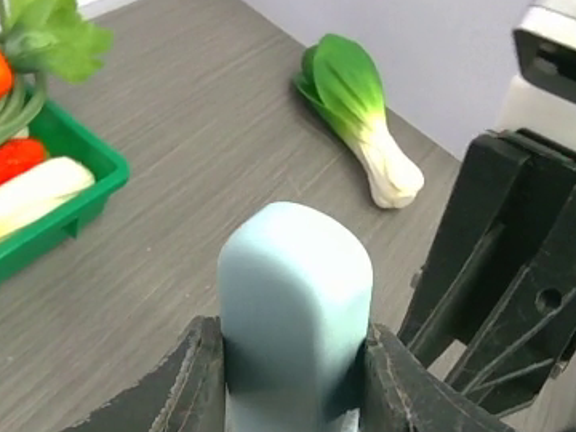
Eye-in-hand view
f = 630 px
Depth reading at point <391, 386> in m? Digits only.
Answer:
0.099
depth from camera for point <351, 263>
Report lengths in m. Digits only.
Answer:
0.129
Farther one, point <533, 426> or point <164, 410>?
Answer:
point <533, 426>
